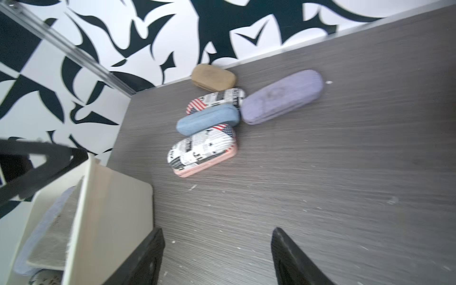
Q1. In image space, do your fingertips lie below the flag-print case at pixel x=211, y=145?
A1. Yes

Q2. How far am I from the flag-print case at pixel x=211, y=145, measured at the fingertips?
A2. 8.9 inches

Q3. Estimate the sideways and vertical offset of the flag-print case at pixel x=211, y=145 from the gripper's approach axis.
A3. 0.7 inches left and 2.2 inches down

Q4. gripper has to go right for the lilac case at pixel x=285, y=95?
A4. Yes

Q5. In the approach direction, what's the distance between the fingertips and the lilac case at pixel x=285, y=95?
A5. 10.1 inches

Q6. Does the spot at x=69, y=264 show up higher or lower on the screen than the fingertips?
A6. Lower

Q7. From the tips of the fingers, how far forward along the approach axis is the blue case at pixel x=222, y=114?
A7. 10.9 inches

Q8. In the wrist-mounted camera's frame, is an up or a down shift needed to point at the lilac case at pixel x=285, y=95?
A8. Up

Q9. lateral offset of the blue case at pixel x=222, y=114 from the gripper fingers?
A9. 0.1 inches right

